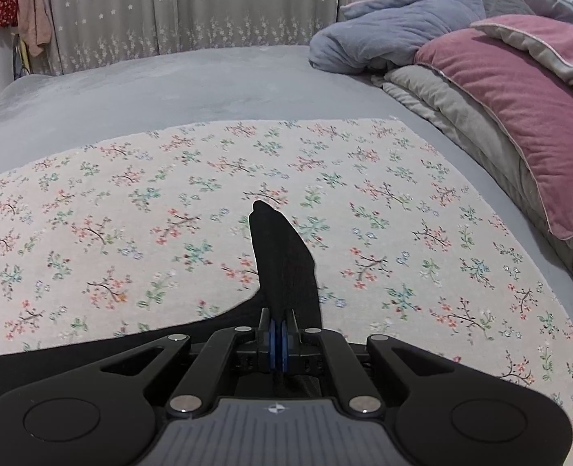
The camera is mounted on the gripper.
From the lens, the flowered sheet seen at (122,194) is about 13.7in away.
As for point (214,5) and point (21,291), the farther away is point (214,5).
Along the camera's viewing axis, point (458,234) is 13.3in out.
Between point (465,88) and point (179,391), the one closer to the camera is point (179,391).
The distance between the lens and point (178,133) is 18.2in.
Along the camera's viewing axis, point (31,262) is 10.4in out.
